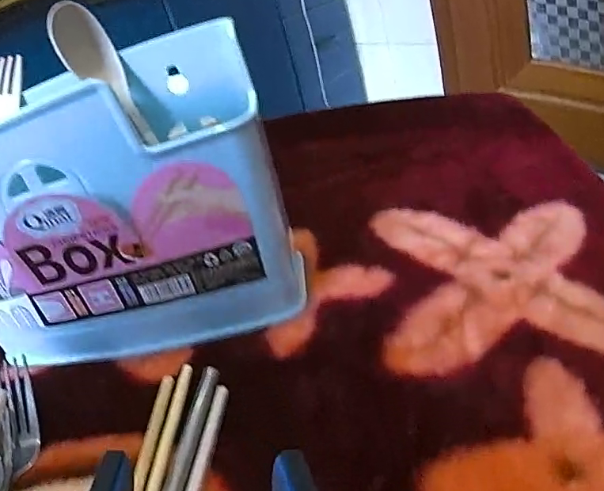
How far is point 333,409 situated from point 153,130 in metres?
0.162

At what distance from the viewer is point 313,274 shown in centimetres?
27.0

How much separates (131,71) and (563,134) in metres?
1.452

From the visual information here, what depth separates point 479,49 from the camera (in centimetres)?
133.6

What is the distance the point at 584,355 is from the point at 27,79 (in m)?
0.820

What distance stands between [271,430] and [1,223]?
0.154m

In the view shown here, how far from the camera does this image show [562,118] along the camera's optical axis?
1.302 m

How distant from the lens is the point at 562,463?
0.144 meters

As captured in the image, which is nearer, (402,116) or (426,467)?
(426,467)

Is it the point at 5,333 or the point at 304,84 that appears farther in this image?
the point at 304,84

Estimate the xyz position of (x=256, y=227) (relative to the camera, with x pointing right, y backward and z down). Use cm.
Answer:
(-2.0, -21.7, -0.8)

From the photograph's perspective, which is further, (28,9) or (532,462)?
(28,9)

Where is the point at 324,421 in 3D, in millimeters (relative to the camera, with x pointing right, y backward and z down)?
(10, -182, 68)

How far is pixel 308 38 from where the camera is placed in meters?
1.327

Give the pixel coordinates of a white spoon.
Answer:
(87, 46)

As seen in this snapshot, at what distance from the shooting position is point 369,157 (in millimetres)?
373

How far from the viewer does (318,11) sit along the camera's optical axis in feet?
4.433

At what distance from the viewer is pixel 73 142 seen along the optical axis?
0.179 m

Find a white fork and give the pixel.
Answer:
(2, 85)
